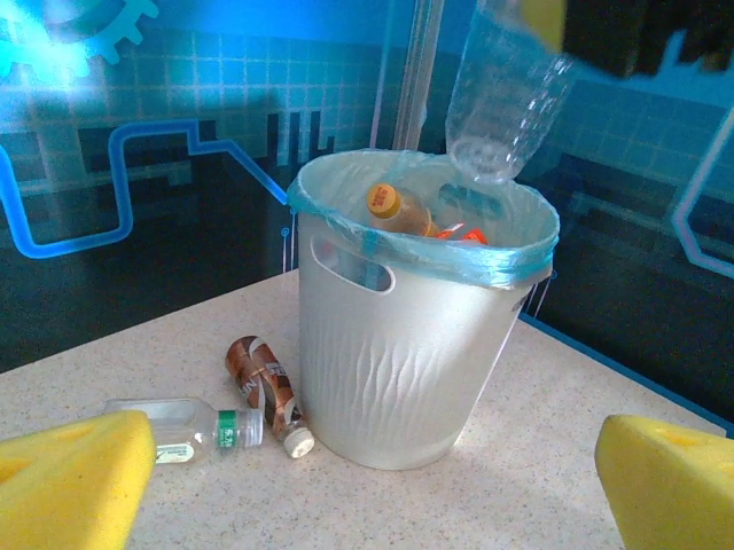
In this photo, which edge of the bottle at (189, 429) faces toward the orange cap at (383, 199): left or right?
right
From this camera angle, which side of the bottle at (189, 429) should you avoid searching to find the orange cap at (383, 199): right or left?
left
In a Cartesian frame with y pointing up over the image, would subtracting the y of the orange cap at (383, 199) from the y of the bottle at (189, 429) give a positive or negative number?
negative
